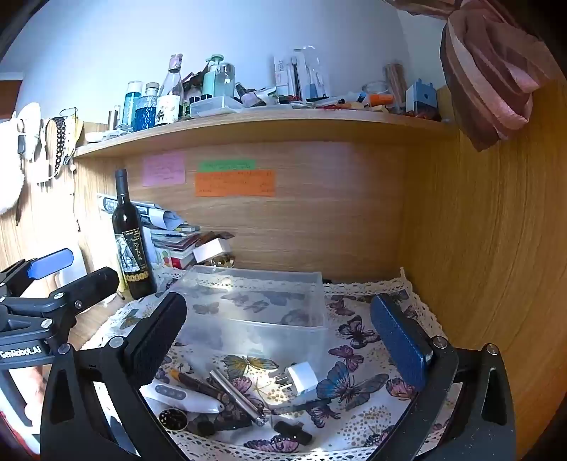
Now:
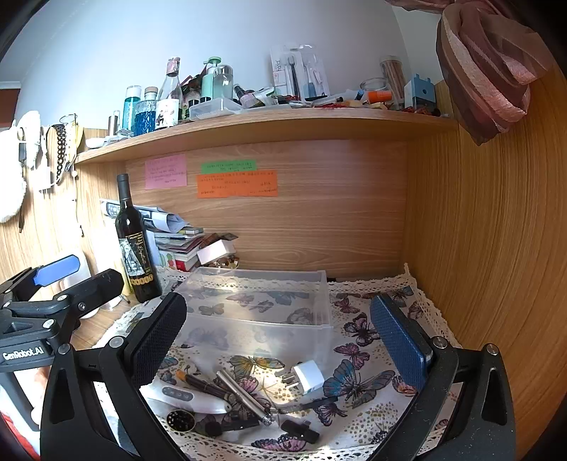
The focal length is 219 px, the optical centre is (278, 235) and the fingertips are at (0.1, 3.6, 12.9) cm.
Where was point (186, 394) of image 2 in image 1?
[179, 392]
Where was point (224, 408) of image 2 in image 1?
[217, 407]
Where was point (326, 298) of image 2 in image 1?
[321, 300]
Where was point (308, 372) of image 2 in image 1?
[302, 373]
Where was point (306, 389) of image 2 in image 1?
[299, 391]
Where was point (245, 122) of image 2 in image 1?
[246, 121]
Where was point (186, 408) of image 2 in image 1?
[178, 407]
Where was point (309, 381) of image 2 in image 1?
[303, 382]
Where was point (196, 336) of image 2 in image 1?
[189, 334]
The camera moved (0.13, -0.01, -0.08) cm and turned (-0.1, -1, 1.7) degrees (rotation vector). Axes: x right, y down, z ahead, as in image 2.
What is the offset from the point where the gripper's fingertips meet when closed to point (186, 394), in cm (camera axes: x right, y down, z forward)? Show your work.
Same point in image 1: (179, 392)
Lens distortion: too large to triangulate
Depth ≈ 19.7 cm
Right of the camera ≈ -11.2 cm
Down from the camera ≈ 19.2 cm
Offset = (right, down, depth) − fingertips = (-11.2, 19.2, 19.7) − (0.1, 3.6, 12.9) = (-11.3, 15.6, 6.8) cm
Would closing now pinch that exact spot? no
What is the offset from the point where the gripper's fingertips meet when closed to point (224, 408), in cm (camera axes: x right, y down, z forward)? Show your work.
Same point in image 1: (217, 407)
Lens distortion: too large to triangulate
Depth ≈ 18.8 cm
Right of the camera ≈ -6.2 cm
Down from the camera ≈ 19.8 cm
Offset = (right, down, depth) − fingertips = (-6.2, 19.8, 18.8) − (0.1, 3.6, 12.9) = (-6.3, 16.2, 5.9) cm
Would closing now pinch that exact spot? no
